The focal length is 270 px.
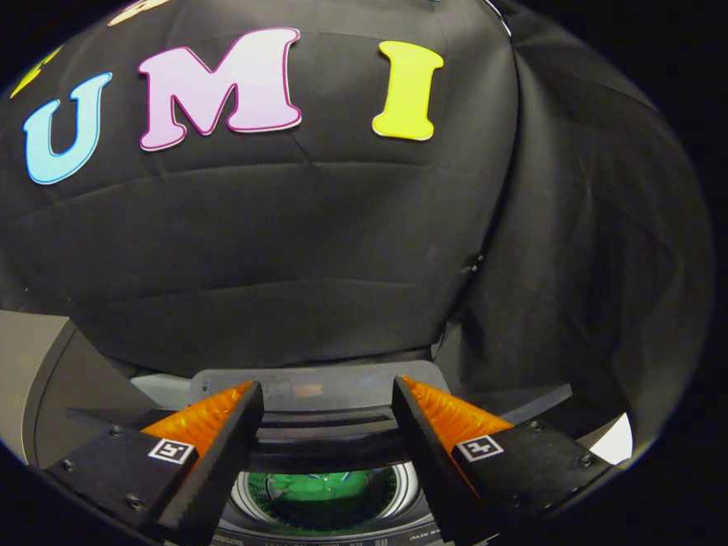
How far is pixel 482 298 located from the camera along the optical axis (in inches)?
32.80

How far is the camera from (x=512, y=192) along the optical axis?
65.8cm

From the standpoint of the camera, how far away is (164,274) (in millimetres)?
543

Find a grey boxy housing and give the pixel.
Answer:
(19, 376)

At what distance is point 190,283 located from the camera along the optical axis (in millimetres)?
582

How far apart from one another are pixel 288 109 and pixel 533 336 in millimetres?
899

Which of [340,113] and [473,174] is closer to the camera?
[340,113]

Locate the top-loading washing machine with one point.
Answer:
(324, 500)

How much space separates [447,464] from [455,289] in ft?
2.813

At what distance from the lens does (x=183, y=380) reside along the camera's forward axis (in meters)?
0.894

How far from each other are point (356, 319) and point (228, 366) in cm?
48.9

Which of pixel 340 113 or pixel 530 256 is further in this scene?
pixel 530 256

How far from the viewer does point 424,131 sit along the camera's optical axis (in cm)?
54.6

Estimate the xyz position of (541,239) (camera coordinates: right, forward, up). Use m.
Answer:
(0.486, 0.610, 0.105)

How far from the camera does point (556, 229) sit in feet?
1.845

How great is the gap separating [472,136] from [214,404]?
77.2 centimetres

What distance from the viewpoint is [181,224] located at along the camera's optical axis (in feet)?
1.631

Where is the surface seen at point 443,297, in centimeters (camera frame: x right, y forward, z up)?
(27.2, 88.3, -9.2)

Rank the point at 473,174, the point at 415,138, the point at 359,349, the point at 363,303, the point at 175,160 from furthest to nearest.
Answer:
1. the point at 359,349
2. the point at 363,303
3. the point at 473,174
4. the point at 415,138
5. the point at 175,160
